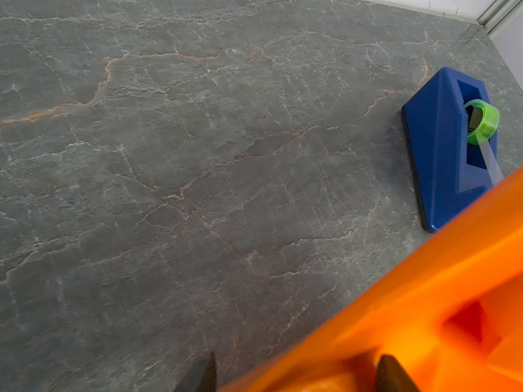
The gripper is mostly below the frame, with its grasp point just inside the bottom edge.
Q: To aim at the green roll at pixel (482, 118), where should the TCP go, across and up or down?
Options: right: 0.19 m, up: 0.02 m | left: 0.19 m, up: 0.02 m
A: right: 0.19 m, up: 0.02 m
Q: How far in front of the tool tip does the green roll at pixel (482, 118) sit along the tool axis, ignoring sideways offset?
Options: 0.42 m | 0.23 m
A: 0.23 m
